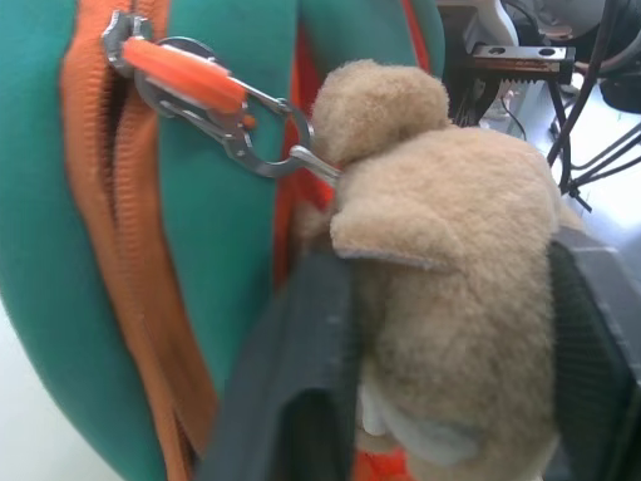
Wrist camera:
From the camera's view, which way should the orange clip seen at (200, 79) not be slid if it is meant to get closer to the tan plush bear seen at (448, 211) sideways: right or left? left
Assuming grippers parked at each side edge of the image and the closer one picks things up, will the right gripper pick up the tan plush bear seen at (448, 211)? yes
A scan reads the image's pixels row by row starting from the bottom. Which does it reach first, the tan plush bear seen at (448, 211) or the orange clip seen at (200, 79)? the tan plush bear
